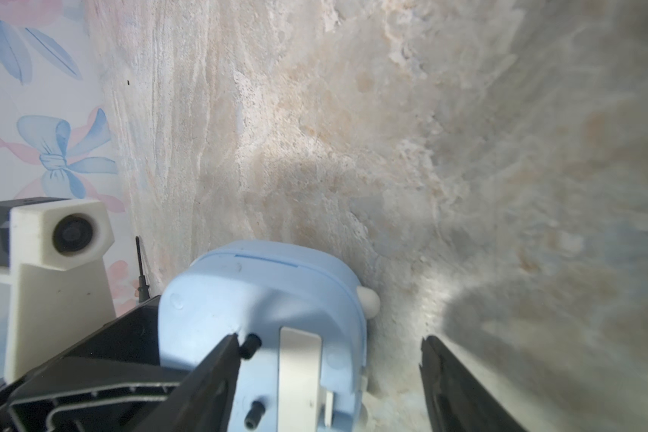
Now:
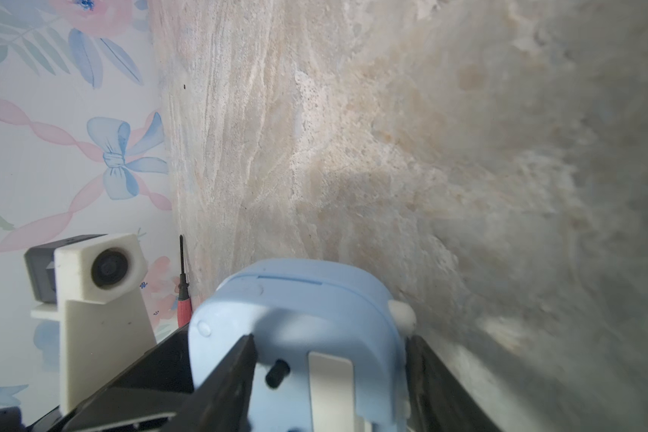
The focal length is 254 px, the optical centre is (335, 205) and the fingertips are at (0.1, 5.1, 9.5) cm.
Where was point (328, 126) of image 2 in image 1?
[265, 122]
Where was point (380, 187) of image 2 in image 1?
[309, 175]
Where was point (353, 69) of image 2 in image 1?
[281, 71]
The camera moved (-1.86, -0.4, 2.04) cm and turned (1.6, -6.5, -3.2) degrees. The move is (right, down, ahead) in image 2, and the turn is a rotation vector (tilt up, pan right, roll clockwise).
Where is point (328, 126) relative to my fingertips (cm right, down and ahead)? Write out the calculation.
Match in image 1: (265, 122)
Lens distortion: small
With the camera's turn undone = (265, 122) rotated by (-1.6, 6.5, 3.2) degrees = (300, 129)
Parallax in x = 300 − 328 = -28 px
Pixels from centre = 300 − 335 = -35 px
Depth = (focal length × move right − pixels from centre × move ahead) ÷ parallax = (254 × (-1.86) − (-35) × 2.04) ÷ (-28) = (-472.44 − (-71.4)) ÷ (-28) = -401.04 ÷ (-28) = 14.3 cm
Right of the camera ≈ -0.4 cm
Down from the camera ≈ -4.2 cm
Offset = (right, down, depth) − fingertips = (-0.4, -4.2, 14.3) − (0.1, 5.1, 9.5) = (-0.5, -9.3, 4.8) cm
Between the fingers? no
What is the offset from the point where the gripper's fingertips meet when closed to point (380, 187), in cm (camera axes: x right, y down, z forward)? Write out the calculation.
Match in image 1: (309, 175)
Lens distortion: small
With the camera's turn undone = (309, 175) rotated by (-1.6, 6.5, 3.2) degrees = (339, 182)
Parallax in x = 339 − 380 = -41 px
Pixels from centre = 339 − 335 = 4 px
Depth = (focal length × move right − pixels from centre × move ahead) ÷ parallax = (254 × (-1.86) − 4 × 2.04) ÷ (-41) = (-472.44 − 8.16) ÷ (-41) = -480.6 ÷ (-41) = 11.7 cm
Right of the camera = (x − centre x) × depth ÷ focal length = (380 − 335) × 11.7 ÷ 254 = 2.1 cm
Down from the camera = (y − centre y) × depth ÷ focal length = (187 − 205) × 11.7 ÷ 254 = -0.8 cm
Offset = (right, down, depth) − fingertips = (2.1, -0.8, 11.7) − (0.1, 5.1, 9.5) = (2.0, -5.9, 2.2) cm
Between the fingers? no
